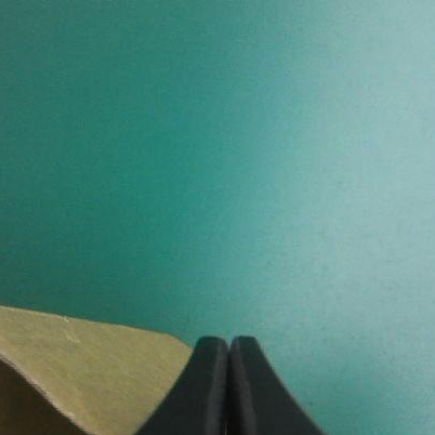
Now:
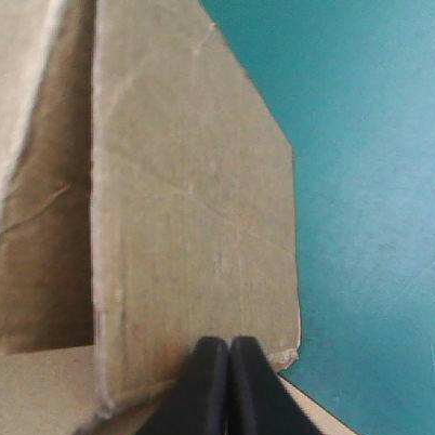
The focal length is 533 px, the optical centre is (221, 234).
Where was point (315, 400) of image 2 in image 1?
out of view
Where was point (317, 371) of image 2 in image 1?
out of view
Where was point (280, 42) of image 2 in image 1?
[150, 246]
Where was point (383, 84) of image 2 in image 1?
[239, 277]
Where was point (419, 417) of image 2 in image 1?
out of view
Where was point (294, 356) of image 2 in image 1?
out of view
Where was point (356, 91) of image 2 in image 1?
[218, 284]
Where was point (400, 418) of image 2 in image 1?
out of view
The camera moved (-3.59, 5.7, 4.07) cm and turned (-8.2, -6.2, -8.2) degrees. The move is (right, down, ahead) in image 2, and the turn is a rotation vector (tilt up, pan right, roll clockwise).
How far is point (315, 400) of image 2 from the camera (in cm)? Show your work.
Match in image 1: out of view, so can't triangulate
Depth by eye ≈ 24.9 cm
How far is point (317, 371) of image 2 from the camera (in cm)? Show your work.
Match in image 1: out of view, so can't triangulate
Depth by eye ≈ 25.0 cm
